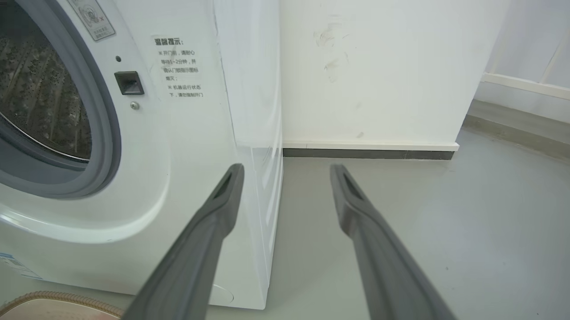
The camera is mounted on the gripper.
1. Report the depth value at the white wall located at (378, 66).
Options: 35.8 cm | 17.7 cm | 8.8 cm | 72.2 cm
72.2 cm
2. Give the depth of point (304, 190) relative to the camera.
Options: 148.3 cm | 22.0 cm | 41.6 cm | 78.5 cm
78.5 cm
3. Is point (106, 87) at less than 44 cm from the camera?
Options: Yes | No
Yes
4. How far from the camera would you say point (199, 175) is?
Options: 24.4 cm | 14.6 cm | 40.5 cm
24.4 cm
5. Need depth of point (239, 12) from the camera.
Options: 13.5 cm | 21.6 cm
21.6 cm
